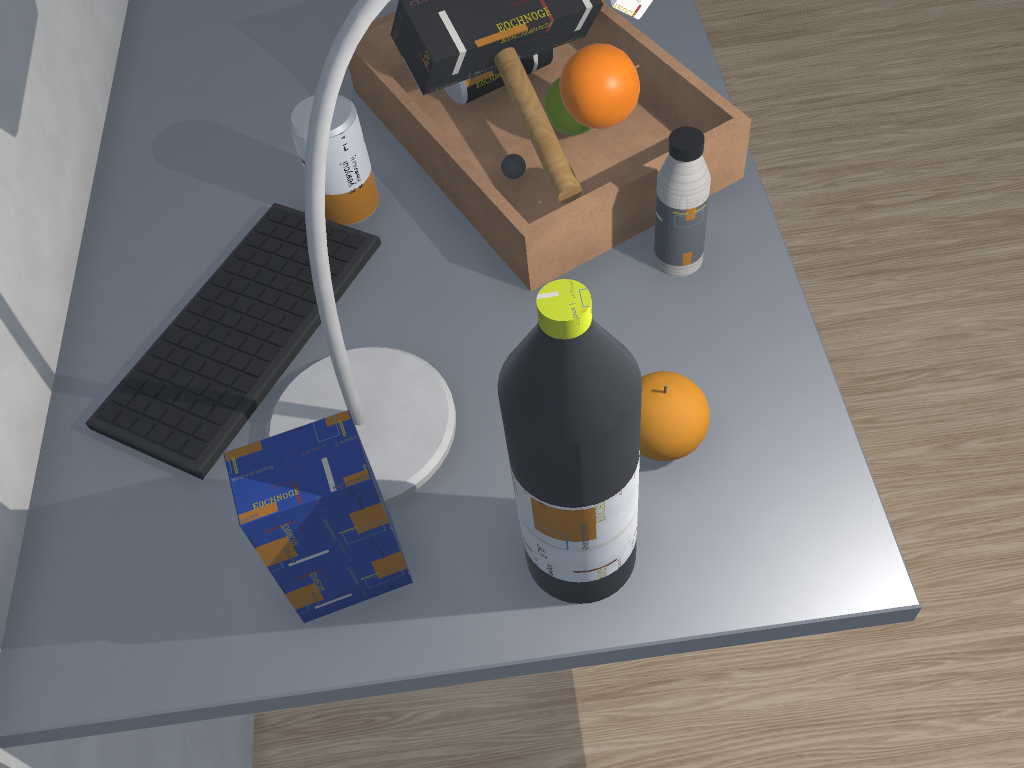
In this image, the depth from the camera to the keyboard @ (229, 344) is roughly 932 millimeters.
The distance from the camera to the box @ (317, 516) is 672 millimeters.
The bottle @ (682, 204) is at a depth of 878 millimeters.
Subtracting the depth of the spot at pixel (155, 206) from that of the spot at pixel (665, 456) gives -270 millimeters.
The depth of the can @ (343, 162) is 964 millimeters.
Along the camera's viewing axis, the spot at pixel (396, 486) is 826 millimeters out.
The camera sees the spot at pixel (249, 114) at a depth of 1152 millimeters.
